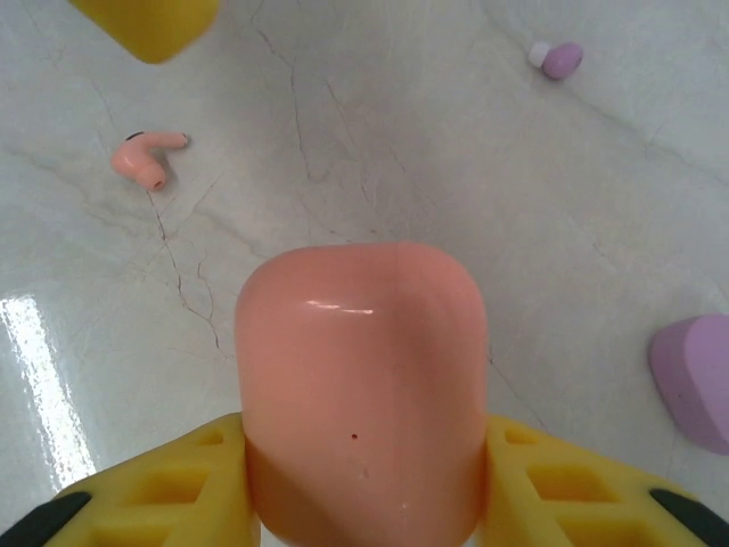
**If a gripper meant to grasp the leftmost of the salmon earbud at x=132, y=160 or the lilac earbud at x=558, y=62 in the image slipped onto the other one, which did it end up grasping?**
the lilac earbud

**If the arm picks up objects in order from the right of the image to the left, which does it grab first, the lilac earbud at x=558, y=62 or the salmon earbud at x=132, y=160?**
the lilac earbud

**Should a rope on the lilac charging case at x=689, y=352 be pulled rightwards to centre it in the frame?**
no

